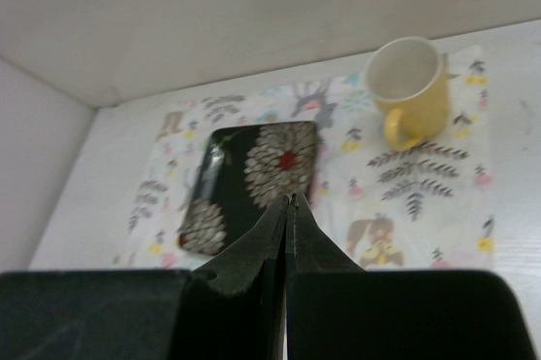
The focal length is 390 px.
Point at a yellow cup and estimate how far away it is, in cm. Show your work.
Pixel: (405, 77)
Edge pixels: (393, 41), (428, 138)
Apparent span = √((428 - 393)² + (138 - 41)²) = 103 px
Actual span ≈ 11.3 cm
Depth = focal length × actual span / apparent span = 390 × 11.3 / 103 = 42.8 cm
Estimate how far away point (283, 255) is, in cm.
9.0
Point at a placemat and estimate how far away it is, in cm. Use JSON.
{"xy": [410, 209], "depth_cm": 41.9}
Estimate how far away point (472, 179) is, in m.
0.401
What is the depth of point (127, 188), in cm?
67.6
